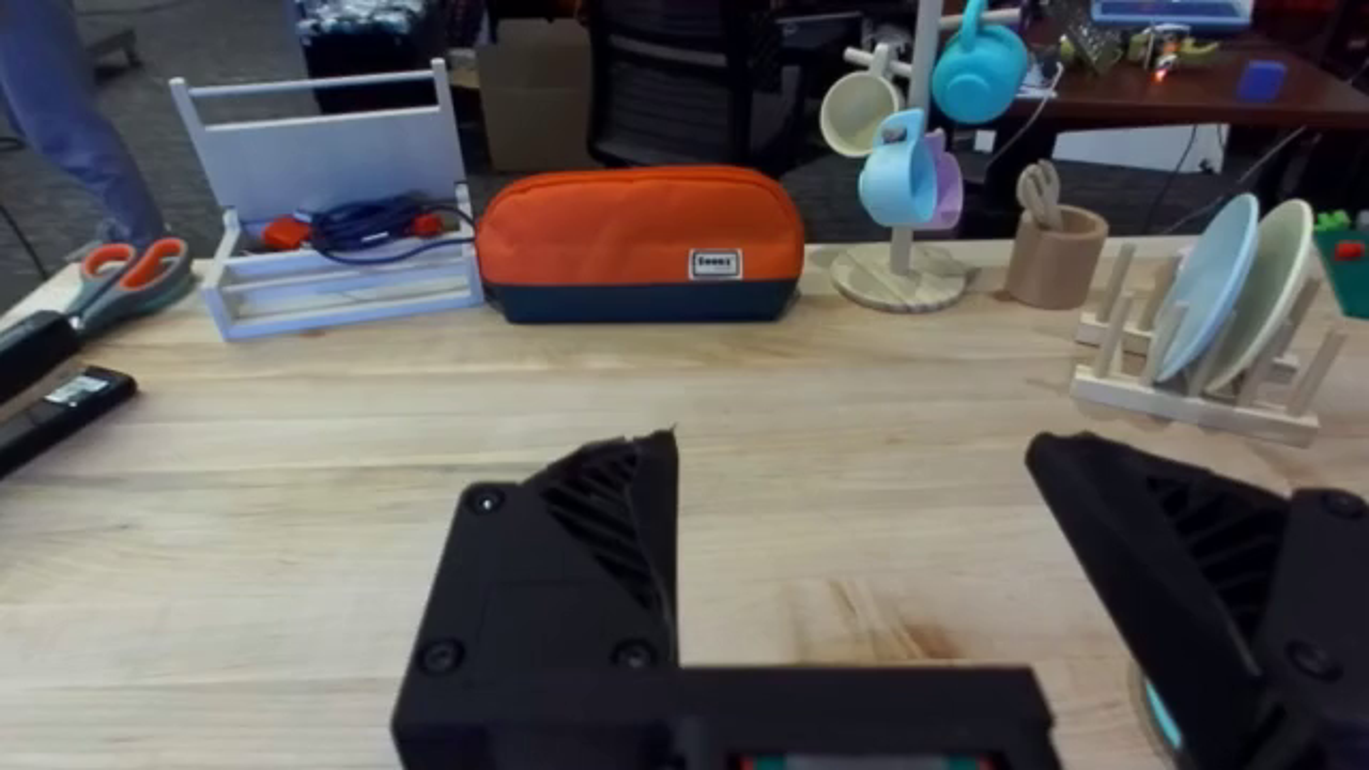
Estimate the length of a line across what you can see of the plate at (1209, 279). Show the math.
Real size ~ 11.2 cm
Opposite edges: (1159, 380), (1252, 194)
Size in pixels = sqrt((1252 - 1159)**2 + (380 - 194)**2) = 208 px
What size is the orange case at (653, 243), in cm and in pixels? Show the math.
Real size ~ 23.1 cm
Opposite edges: (475, 243), (803, 243)
Size in pixels = 803 - 475 = 328 px
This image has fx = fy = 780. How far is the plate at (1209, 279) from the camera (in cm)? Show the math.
Depth = focal length * real size / size in pixels = 780 * 11.2 / 208 = 42.0 cm
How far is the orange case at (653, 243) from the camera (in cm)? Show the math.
Depth = focal length * real size / size in pixels = 780 * 23.1 / 328 = 54.9 cm
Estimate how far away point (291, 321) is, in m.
0.559
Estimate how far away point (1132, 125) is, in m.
1.328
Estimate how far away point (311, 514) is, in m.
0.415
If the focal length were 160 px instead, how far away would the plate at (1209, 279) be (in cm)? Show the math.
Depth = focal length * real size / size in pixels = 160 * 11.2 / 208 = 8.6 cm
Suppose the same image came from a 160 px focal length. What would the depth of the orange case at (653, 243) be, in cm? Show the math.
Depth = focal length * real size / size in pixels = 160 * 23.1 / 328 = 11.3 cm
